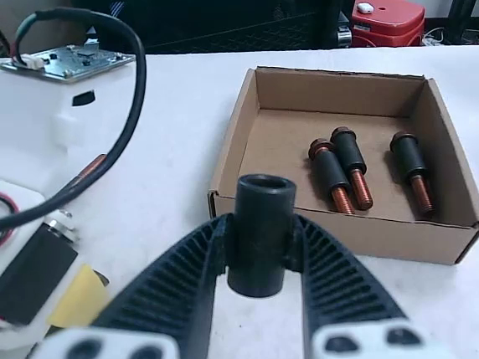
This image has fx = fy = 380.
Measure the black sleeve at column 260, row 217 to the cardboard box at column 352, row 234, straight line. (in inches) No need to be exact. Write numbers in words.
Five inches.
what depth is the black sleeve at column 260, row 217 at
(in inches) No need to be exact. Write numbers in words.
Five inches.
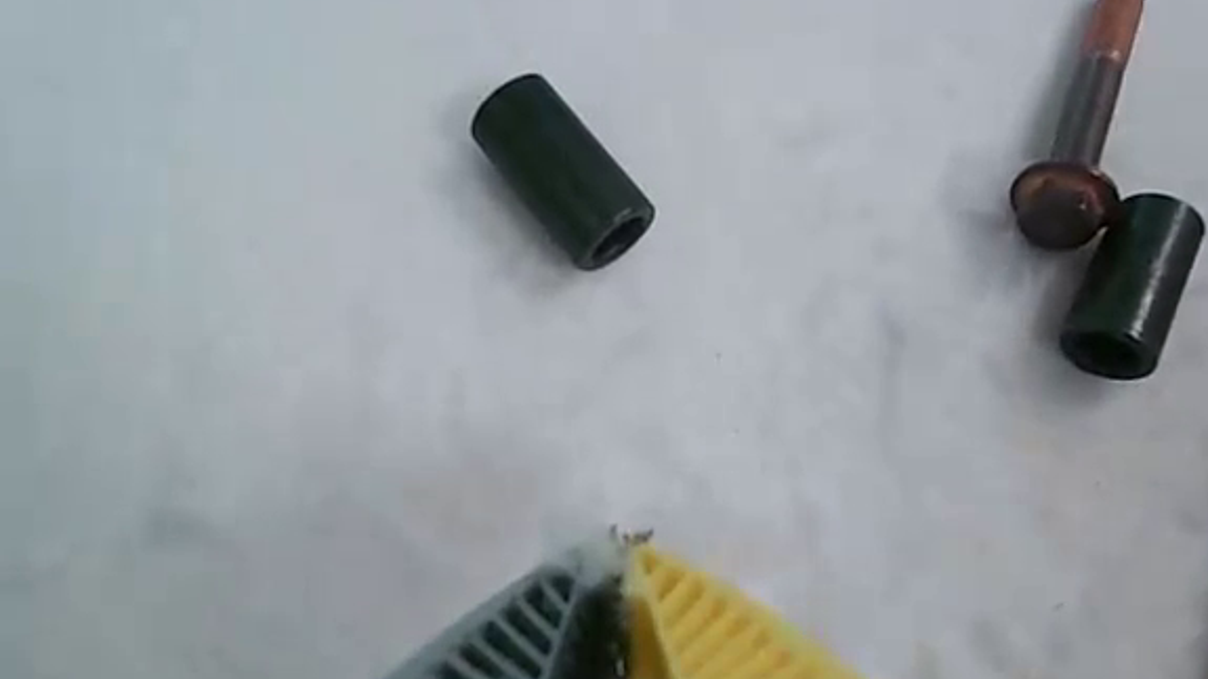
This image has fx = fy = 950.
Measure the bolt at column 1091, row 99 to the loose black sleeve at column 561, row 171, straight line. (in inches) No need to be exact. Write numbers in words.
Five inches.
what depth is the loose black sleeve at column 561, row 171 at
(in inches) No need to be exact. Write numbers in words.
Seven inches.
